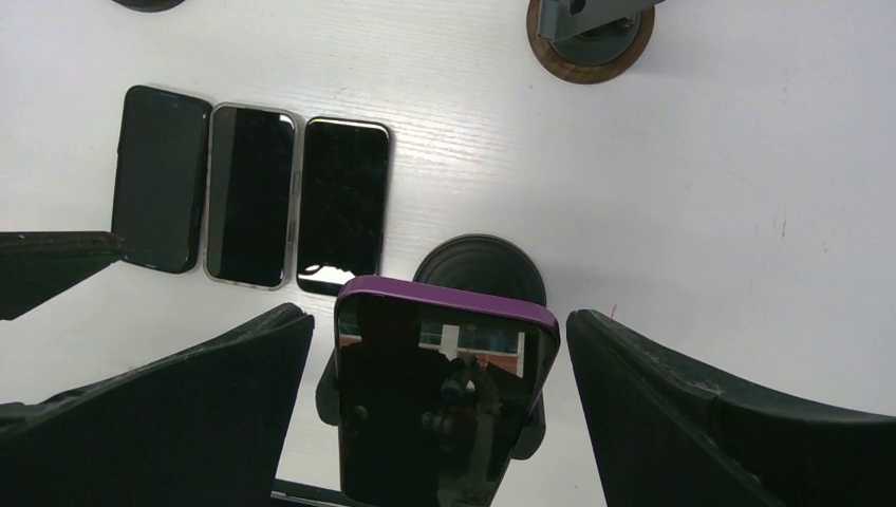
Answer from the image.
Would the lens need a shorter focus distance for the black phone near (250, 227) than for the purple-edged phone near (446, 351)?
no
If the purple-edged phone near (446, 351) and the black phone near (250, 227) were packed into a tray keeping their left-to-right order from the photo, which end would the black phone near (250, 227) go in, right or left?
left
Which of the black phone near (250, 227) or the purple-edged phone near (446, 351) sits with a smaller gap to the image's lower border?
the purple-edged phone
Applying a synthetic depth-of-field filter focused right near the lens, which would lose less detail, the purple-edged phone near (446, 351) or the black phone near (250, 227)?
the purple-edged phone
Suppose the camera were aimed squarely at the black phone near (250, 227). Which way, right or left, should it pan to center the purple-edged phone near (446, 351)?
right
